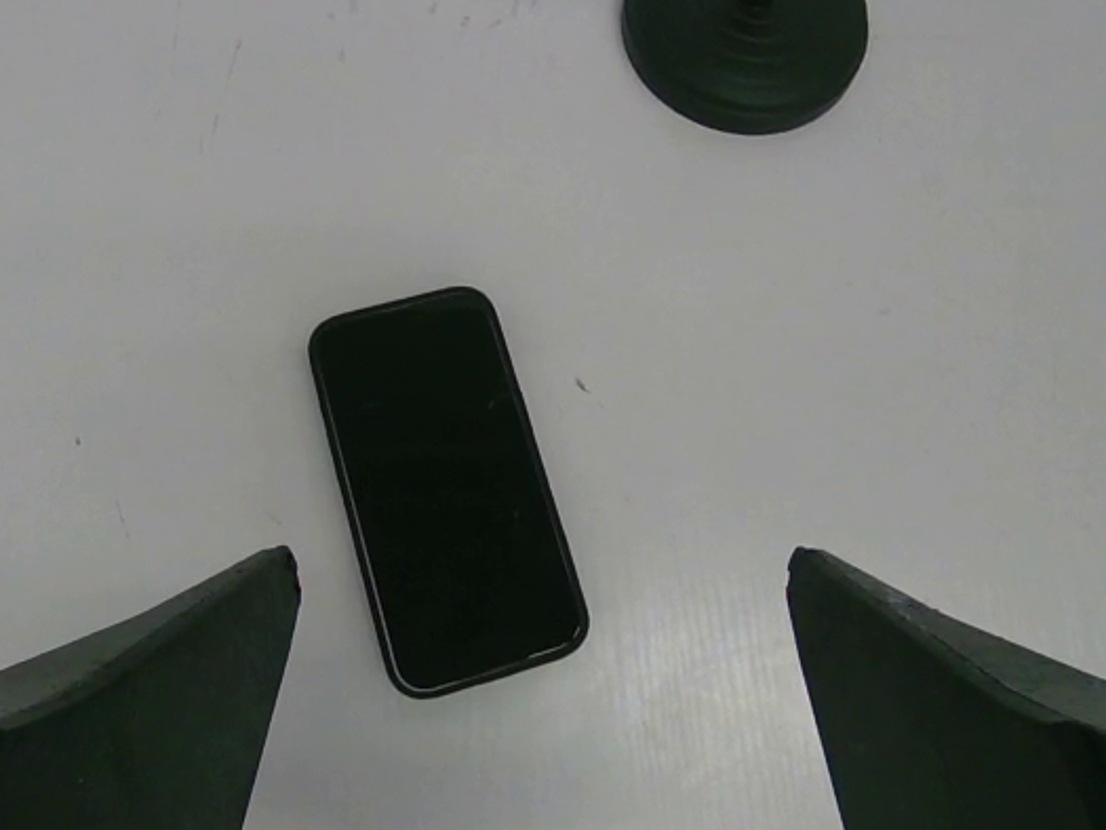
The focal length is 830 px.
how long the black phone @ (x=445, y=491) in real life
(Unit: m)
About 0.150 meters.
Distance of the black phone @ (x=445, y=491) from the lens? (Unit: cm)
About 31.0 centimeters.
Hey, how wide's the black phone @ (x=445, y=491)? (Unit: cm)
My estimate is 7.5 centimeters.
